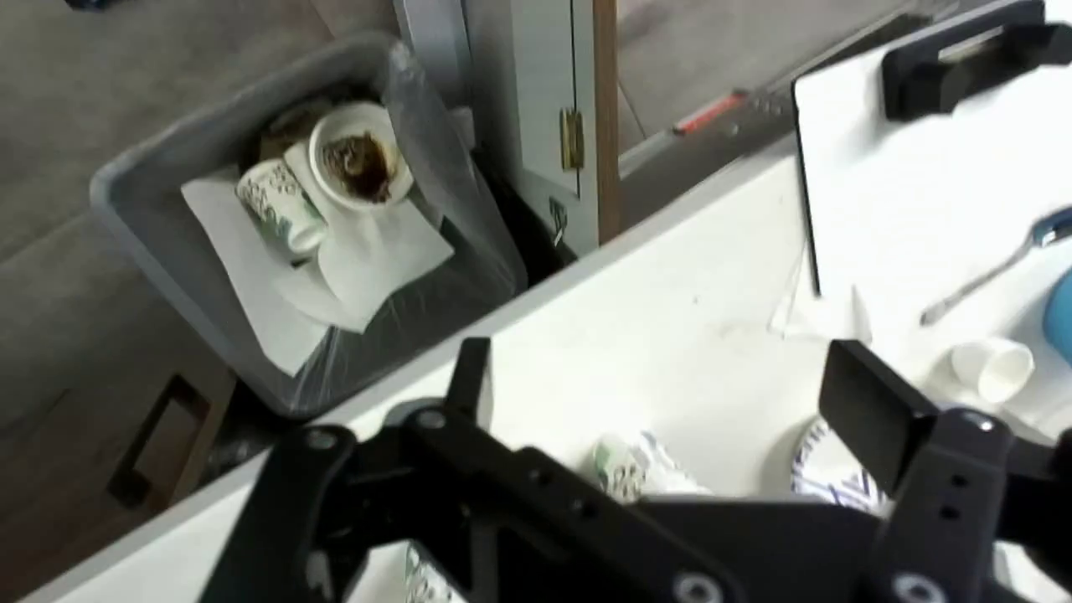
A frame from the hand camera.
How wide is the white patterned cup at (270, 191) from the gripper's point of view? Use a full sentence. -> The width across the white patterned cup at (270, 191) works out to 7.6 cm.
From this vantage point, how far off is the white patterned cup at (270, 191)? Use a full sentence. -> The white patterned cup at (270, 191) sits 85.9 cm from the camera.
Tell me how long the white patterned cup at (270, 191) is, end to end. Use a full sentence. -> In real life, the white patterned cup at (270, 191) is about 14.1 cm long.
